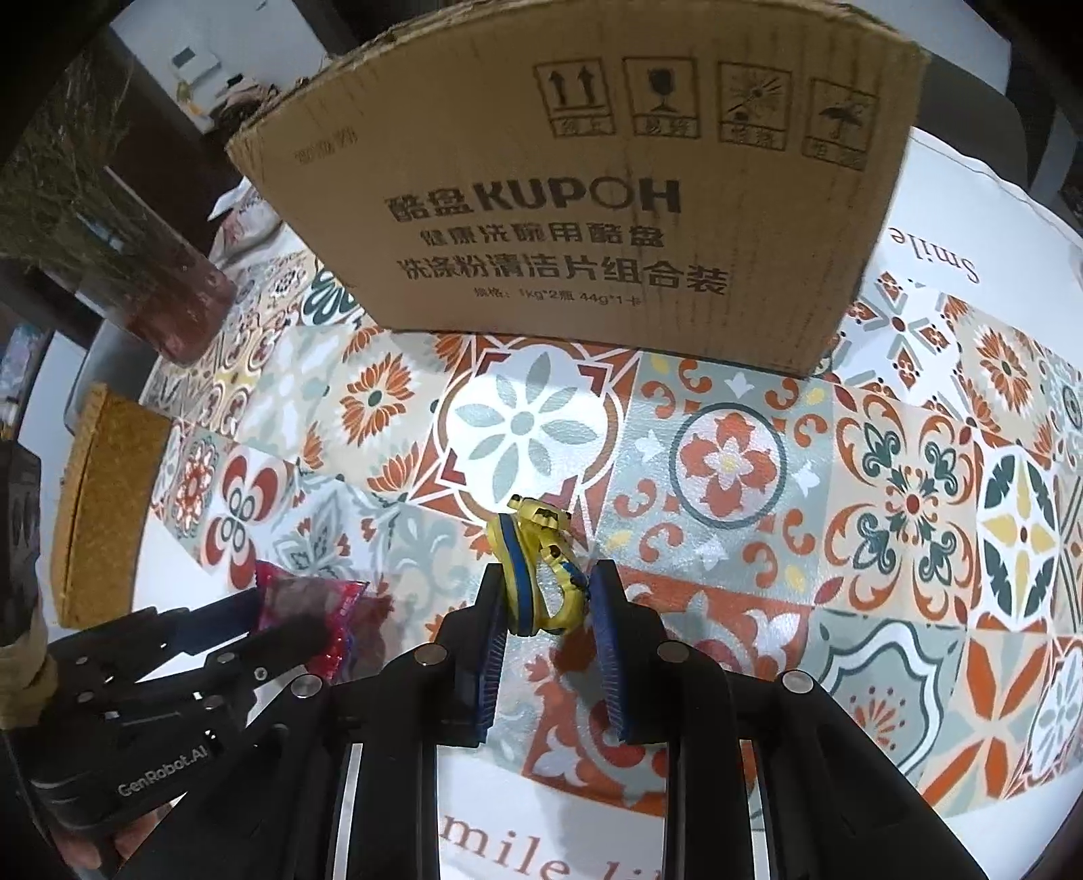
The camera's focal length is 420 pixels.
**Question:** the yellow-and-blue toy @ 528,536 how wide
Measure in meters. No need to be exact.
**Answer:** 0.02m

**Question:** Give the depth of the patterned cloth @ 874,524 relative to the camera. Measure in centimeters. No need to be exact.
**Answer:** 13cm

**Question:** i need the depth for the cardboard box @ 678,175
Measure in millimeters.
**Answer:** 87mm

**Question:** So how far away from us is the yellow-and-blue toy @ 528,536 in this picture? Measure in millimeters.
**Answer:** 129mm

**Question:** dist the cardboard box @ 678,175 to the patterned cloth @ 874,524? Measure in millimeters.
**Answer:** 149mm

